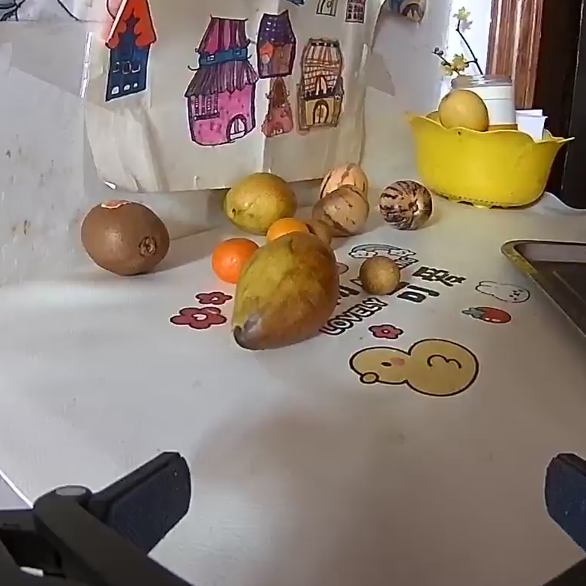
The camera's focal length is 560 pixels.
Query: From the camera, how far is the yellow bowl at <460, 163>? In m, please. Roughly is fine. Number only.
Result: 0.62
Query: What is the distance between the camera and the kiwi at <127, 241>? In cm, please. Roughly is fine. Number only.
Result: 33
